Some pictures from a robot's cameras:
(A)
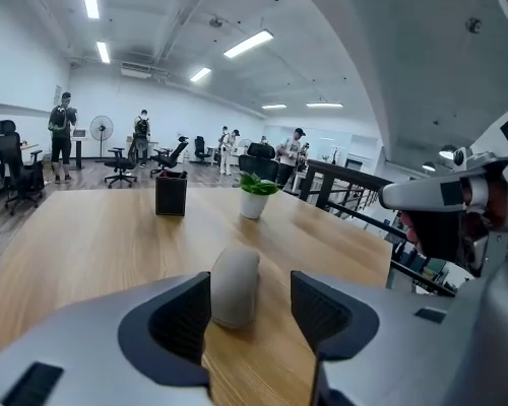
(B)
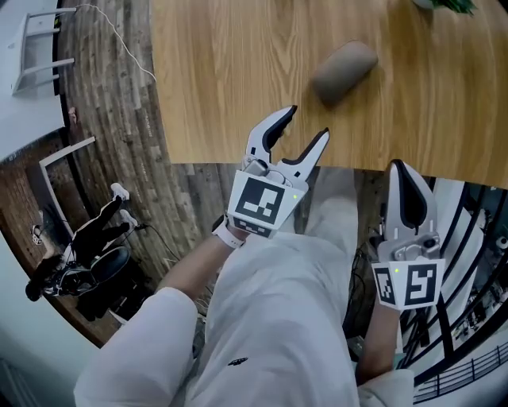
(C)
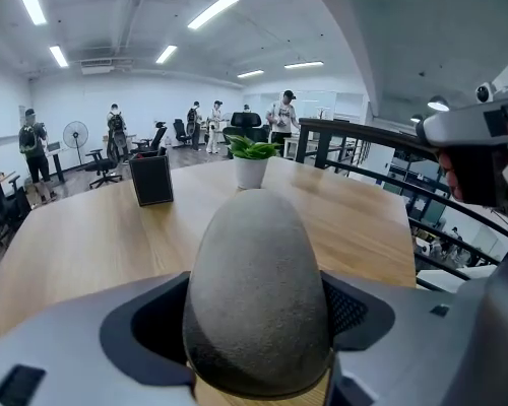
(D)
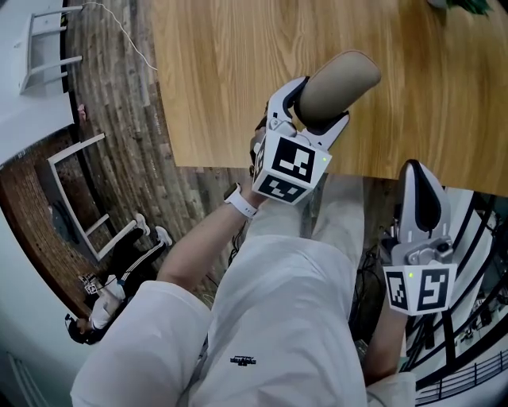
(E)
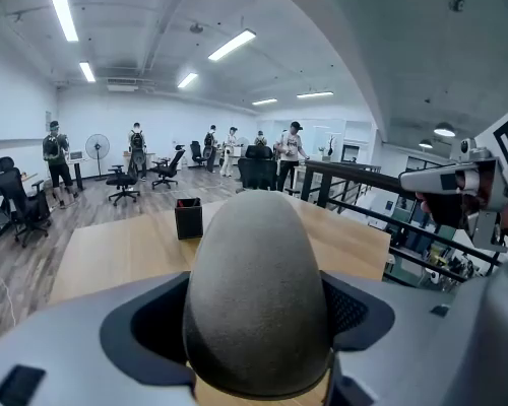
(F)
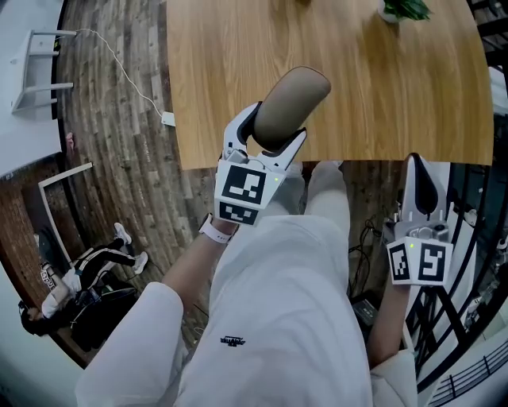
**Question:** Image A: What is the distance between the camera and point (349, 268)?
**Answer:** Point (349, 268) sits about 35.9 centimeters away.

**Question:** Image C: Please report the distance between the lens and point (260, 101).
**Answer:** The camera is 496.0 centimeters from point (260, 101).

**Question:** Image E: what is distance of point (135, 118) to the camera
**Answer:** That's 355.9 centimeters.

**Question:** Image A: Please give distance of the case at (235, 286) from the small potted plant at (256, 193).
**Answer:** 31.8 centimeters

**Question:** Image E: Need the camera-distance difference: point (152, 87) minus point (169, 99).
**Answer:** Depth difference is -57.8 centimeters.

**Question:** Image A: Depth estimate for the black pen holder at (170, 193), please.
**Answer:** About 40.5 centimeters from the camera.

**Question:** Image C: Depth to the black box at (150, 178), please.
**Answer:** Estimated at 31.6 centimeters.

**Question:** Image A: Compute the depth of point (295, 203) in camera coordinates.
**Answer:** 82.6 centimeters, roughly.

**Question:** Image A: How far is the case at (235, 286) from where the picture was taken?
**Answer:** Roughly 20.5 centimeters.

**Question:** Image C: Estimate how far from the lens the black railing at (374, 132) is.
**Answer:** About 60.2 centimeters from the camera.

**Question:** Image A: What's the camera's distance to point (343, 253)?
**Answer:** Maybe 42.9 centimeters.

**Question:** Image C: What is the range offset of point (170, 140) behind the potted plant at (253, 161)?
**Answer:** Depth difference is 429.2 centimeters.

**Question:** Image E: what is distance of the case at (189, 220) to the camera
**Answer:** The camera is 48.5 centimeters from the case at (189, 220).

